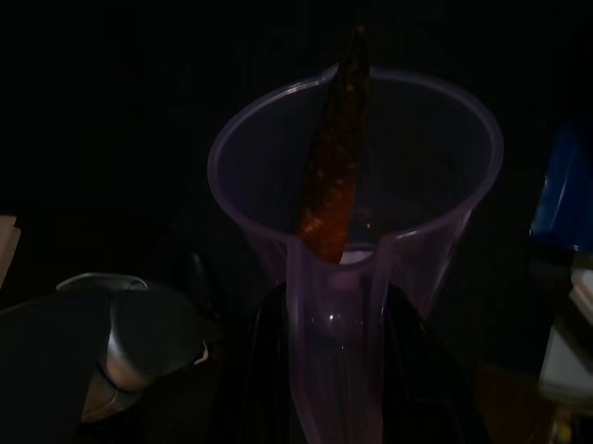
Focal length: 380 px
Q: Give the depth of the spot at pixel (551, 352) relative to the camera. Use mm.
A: 595 mm
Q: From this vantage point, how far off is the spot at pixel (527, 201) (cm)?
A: 58.2 cm
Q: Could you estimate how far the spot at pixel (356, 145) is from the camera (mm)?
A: 104 mm
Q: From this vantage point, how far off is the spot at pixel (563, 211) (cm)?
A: 54.7 cm
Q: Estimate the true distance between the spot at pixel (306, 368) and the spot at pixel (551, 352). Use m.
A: 0.675 m
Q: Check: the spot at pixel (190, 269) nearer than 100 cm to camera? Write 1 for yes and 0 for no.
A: 1
